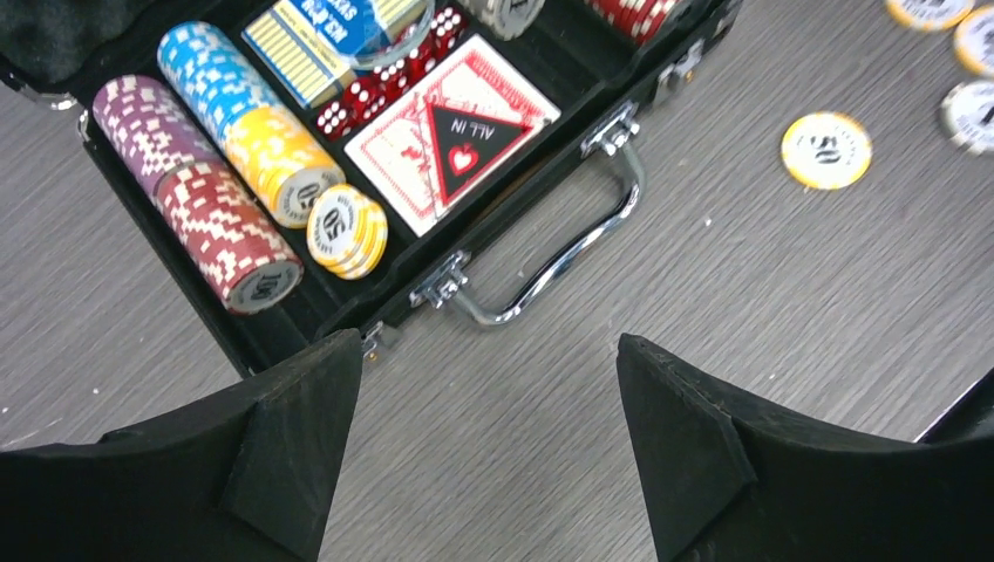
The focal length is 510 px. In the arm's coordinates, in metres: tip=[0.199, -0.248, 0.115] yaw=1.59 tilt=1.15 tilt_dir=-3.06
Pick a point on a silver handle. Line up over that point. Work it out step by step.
Silver handle: pixel (563, 258)
Going straight down, the gripper lands at: (518, 376)
Error right in the image ≈ 0.024 m
Error up in the image ≈ 0.056 m
Image right, in the arm's axes = (cos(yaw), sin(yaw)) = (cos(1.59), sin(1.59)) = (-0.019, 1.000)
Image up, in the arm's axes = (-sin(yaw), cos(yaw)) = (-1.000, -0.019)
Move = error right × image right + error up × image up = 0.024 × (-0.019, 1.000) + 0.056 × (-1.000, -0.019) = (-0.056, 0.023) m
New position = tip + move = (0.199, -0.248) + (-0.056, 0.023) = (0.143, -0.225) m
Distance to move = √((-0.056)² + 0.023²) = 0.061 m
Lined up before the move (within 0.02 m)? 0.061 ≥ 0.02, so no
